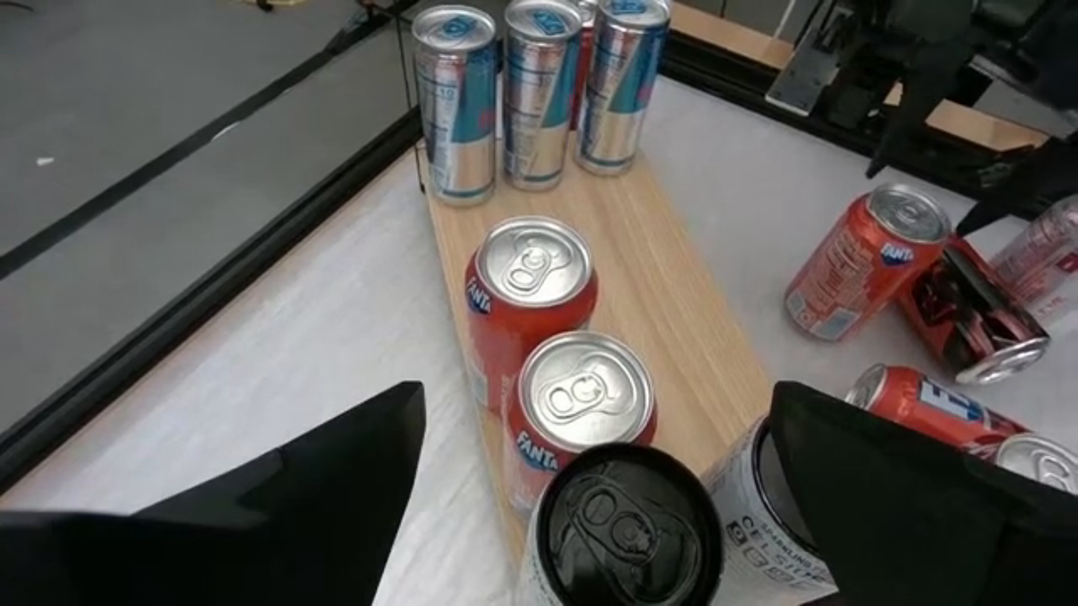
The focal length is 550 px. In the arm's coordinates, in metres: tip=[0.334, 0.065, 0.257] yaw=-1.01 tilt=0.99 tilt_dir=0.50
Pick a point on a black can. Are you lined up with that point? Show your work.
Black can: at (624, 514)
Spot straight below the gripper: (557, 500)
Offset right in the image ≈ 0.019 m
Offset up in the image ≈ -0.003 m
Image right, in the arm's axes = (cos(yaw), sin(yaw)) = (cos(-1.01), sin(-1.01)) = (0.532, -0.847)
Image up, in the arm's axes = (-sin(yaw), cos(yaw)) = (0.847, 0.532)
Move = offset right × image right + offset up × image up = 0.019 × (0.532, -0.847) + (-0.003) × (0.847, 0.532) = (0.008, -0.018) m
Goal = tip + move = (0.334, 0.065) + (0.008, -0.018) = (0.342, 0.047) m
Length of the move = √(0.008² + (-0.018)²) = 0.01970 m
Lined up (within 0.02 m)? 0.01970 < 0.02, so yes
